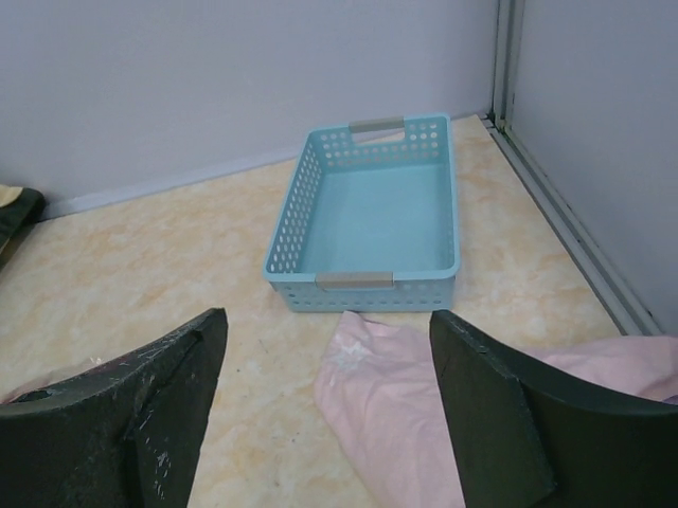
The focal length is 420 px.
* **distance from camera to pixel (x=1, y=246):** 68.4 cm
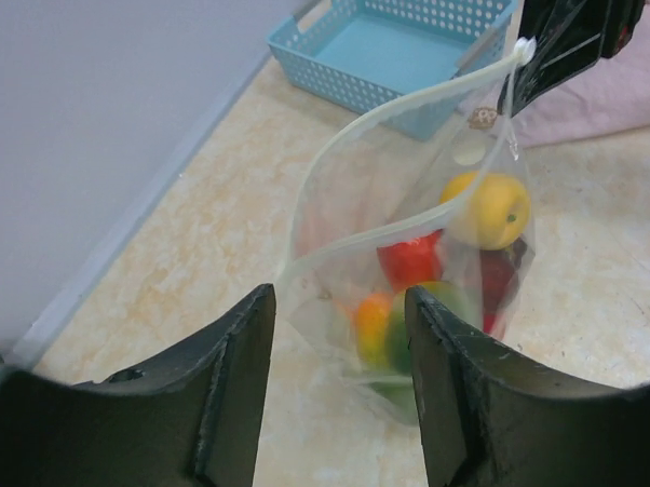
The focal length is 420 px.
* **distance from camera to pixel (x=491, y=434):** 6.4 cm
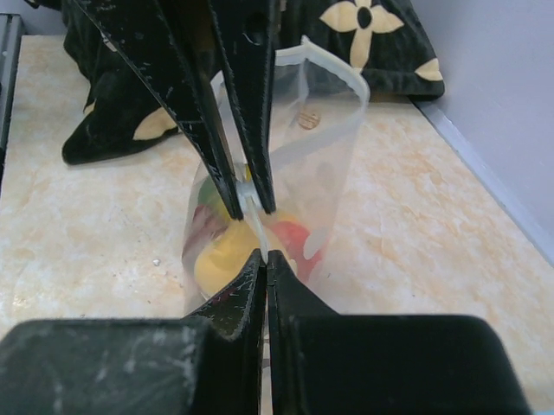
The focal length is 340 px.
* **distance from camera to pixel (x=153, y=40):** 9.5 cm
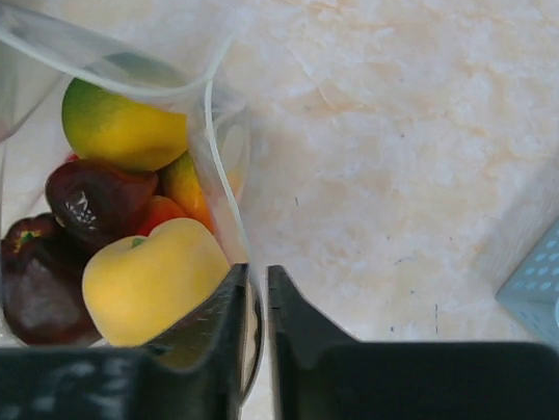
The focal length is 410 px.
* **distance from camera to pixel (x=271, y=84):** 35.9 cm
